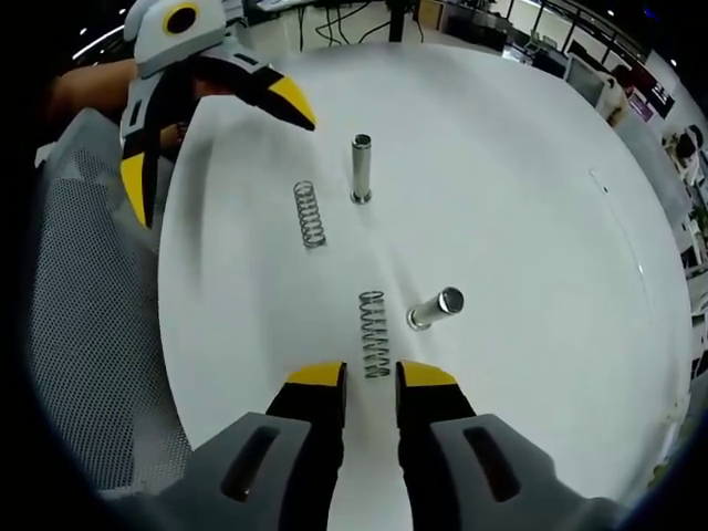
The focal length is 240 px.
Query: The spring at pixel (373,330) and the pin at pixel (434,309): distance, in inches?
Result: approximately 2 inches
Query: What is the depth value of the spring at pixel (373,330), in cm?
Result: approximately 14 centimetres
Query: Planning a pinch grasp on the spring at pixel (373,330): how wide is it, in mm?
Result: approximately 17 millimetres
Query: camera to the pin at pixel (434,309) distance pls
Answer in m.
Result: approximately 0.10 metres
